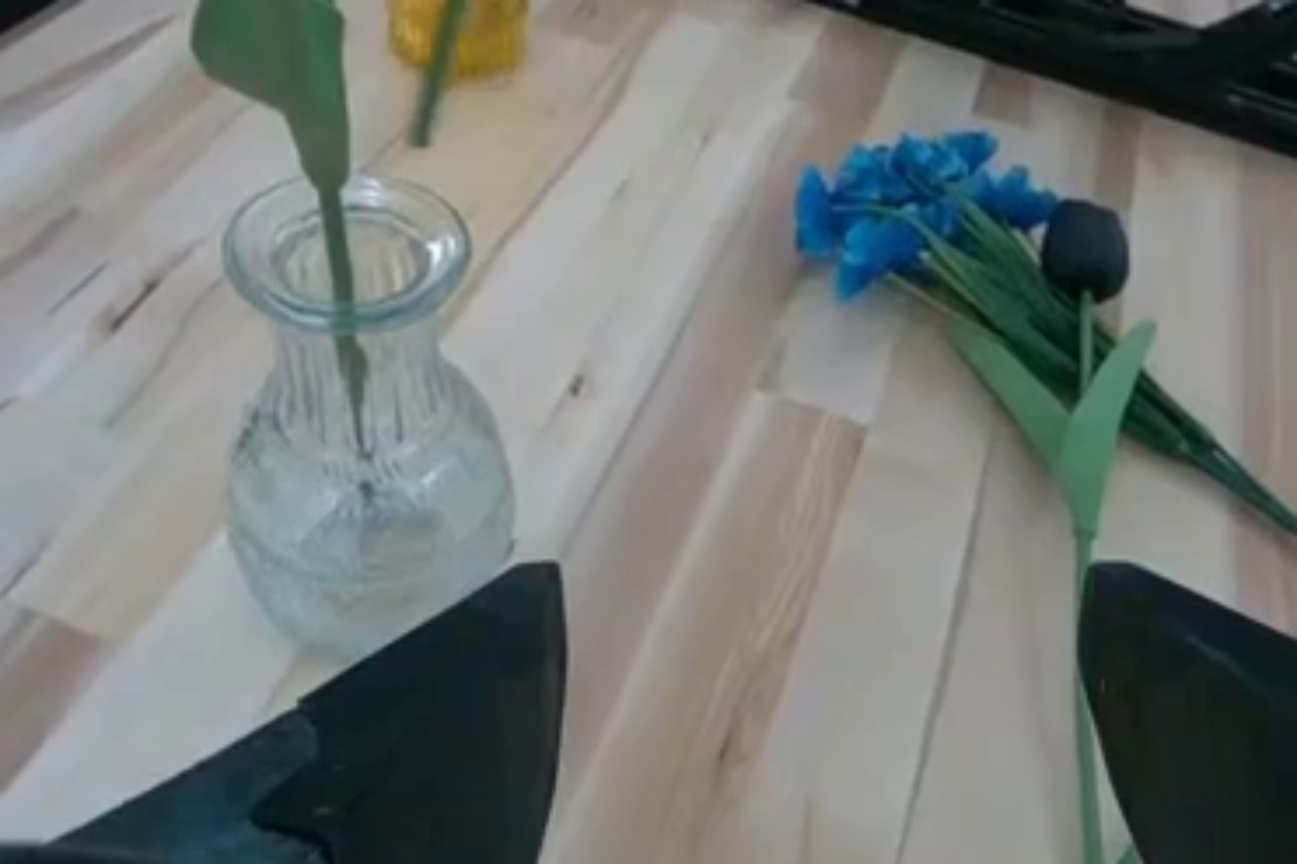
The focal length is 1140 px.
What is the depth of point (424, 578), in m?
0.289
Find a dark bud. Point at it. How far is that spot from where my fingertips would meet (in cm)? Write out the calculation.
Where the fingertips would meet: pixel (826, 622), depth ≈ 11.0 cm
Dark bud: pixel (1092, 243), depth ≈ 45.2 cm
Ahead = object depth - fingertip depth = 45.2 - 11.0 = 34.2 cm
Right of the fingertips ≈ 13.8 cm
Down from the fingertips ≈ -9.1 cm
Distance = √(ahead² + right² + down²) = √(34.2² + 13.8² + (-9.1)²) = 38.0 cm
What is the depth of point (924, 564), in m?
0.382
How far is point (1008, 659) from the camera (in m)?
0.362
